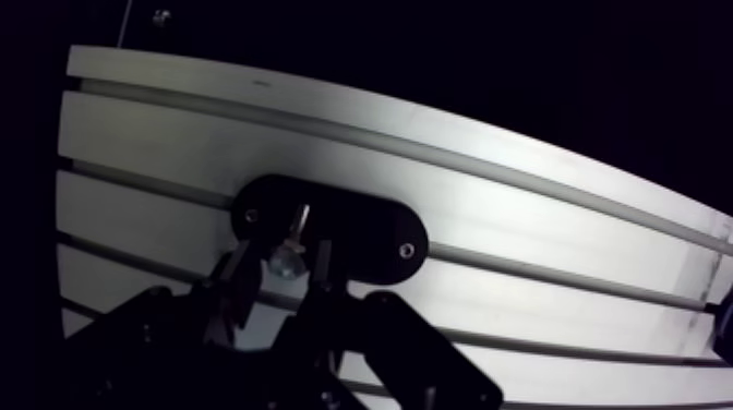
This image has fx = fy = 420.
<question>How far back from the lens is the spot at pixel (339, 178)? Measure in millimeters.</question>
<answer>216</answer>
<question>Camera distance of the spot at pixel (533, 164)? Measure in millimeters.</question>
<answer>216</answer>
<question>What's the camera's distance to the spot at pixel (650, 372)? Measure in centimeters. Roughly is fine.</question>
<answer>26</answer>
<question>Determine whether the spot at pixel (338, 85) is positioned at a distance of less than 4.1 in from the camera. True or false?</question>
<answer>False</answer>
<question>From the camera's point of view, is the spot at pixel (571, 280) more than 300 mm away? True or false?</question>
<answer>False</answer>
